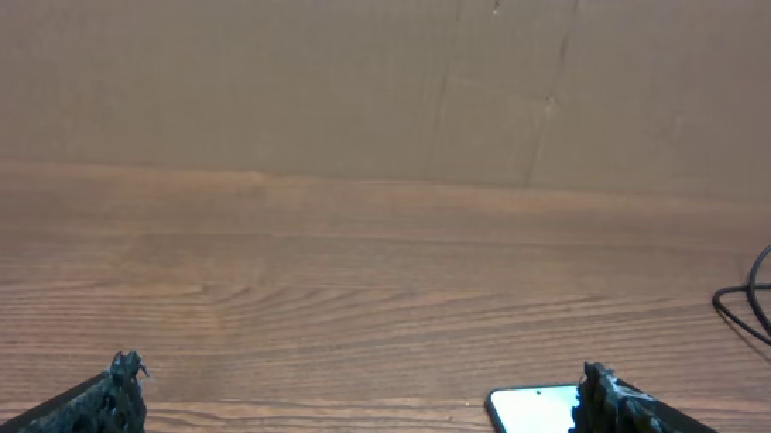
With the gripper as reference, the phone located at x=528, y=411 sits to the right.
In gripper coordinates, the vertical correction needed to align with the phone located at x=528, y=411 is 16.6 cm down.
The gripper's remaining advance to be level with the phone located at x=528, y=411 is 14.6 cm.
